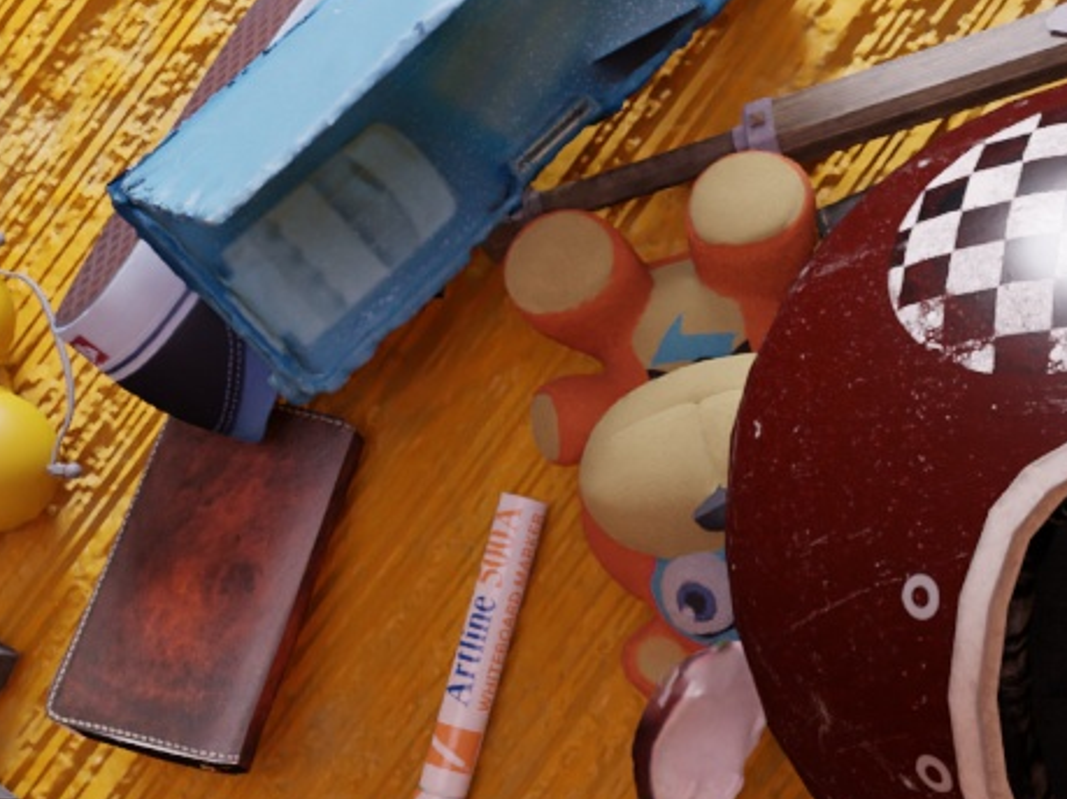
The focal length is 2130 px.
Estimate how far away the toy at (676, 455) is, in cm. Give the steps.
Edges: (549, 212), (647, 695)
Physical size ≈ 15.2 cm
Apparent size = √((647 − 549)² + (695 − 212)²) = 493 px
Depth = focal length × physical size ÷ apparent size = 2130 × 15.2 ÷ 493 = 65.7 cm
